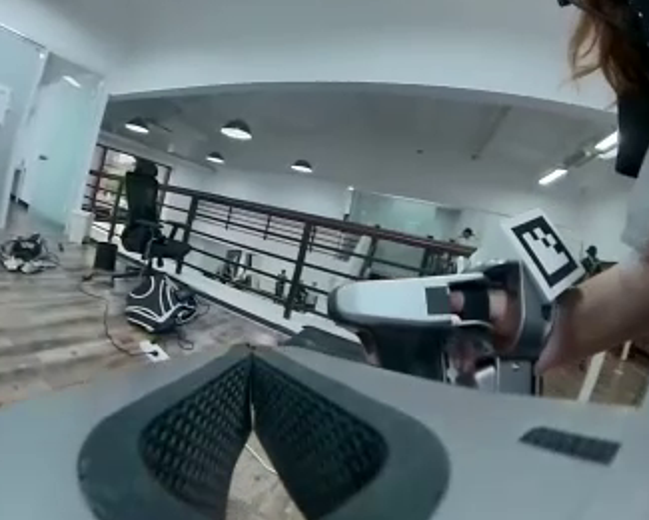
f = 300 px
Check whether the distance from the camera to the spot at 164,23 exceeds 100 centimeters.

yes

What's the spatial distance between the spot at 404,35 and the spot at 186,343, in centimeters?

Looks like 292.8 centimeters.

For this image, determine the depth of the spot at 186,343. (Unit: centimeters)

183.8 centimeters or so.

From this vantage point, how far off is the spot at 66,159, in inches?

I'd say 122.6 inches.

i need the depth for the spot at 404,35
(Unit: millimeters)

Roughly 2139 millimeters.

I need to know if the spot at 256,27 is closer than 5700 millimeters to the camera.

yes

